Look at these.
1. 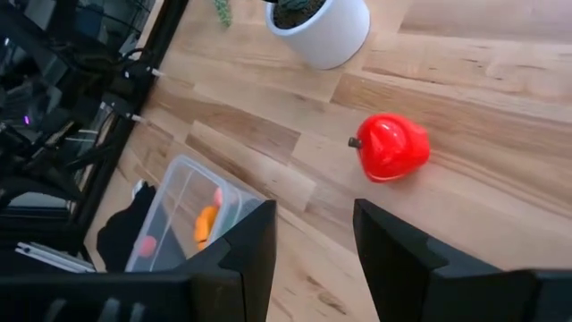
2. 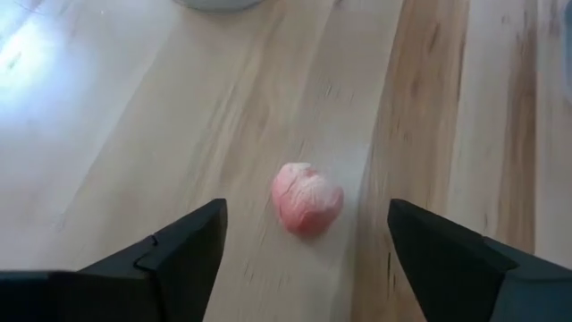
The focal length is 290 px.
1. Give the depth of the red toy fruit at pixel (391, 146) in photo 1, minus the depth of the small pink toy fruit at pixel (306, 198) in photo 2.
11.2 cm
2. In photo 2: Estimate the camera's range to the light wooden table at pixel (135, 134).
roughly 15.4 cm
